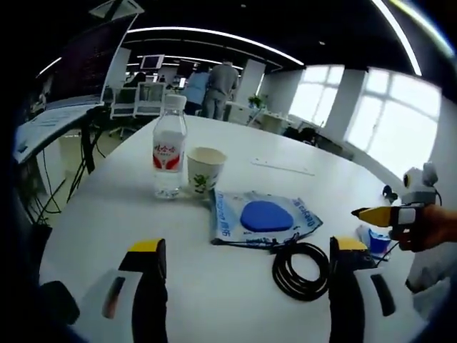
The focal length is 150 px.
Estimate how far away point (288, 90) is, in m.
4.355
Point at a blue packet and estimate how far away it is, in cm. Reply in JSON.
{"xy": [263, 216], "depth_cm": 27.4}
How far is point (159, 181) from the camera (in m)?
0.229
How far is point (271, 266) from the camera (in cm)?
19.6
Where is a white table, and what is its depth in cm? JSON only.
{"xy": [335, 179], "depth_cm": 65.2}
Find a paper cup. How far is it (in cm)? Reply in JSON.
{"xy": [205, 170], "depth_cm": 24.8}
